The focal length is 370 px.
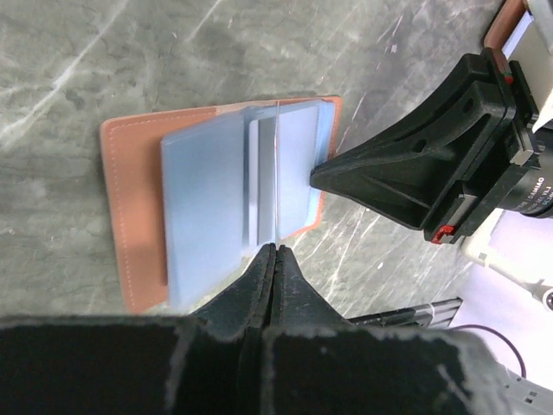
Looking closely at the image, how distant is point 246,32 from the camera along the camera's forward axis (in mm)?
190

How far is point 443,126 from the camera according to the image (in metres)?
0.192

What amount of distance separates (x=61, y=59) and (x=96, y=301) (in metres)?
0.125

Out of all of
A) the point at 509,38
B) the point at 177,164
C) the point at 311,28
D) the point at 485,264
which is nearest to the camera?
the point at 177,164

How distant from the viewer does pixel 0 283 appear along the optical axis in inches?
6.70

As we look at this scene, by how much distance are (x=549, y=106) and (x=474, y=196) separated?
56 mm

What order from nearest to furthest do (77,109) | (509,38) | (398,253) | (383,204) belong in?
(77,109) → (383,204) → (509,38) → (398,253)

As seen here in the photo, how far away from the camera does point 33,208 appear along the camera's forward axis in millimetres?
165

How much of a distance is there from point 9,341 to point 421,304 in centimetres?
65.4

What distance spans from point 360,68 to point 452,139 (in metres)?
0.099

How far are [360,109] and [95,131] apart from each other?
0.184 meters

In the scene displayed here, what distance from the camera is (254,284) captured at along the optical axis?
0.100 metres

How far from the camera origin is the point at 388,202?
0.248 meters

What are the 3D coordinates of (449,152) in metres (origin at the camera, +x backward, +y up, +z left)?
(-0.197, 0.029, -0.094)

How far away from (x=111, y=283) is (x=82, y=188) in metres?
0.060

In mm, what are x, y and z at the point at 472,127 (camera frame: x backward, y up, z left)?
(-183, 40, -99)

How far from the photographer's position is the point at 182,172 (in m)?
0.193

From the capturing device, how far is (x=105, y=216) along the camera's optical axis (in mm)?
187

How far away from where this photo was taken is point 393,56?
274 mm

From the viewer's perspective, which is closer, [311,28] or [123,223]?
[123,223]

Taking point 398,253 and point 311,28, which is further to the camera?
point 398,253

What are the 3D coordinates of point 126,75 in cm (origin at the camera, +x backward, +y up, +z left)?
(-16.4, 5.7, 6.5)

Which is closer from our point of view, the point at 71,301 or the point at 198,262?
the point at 71,301
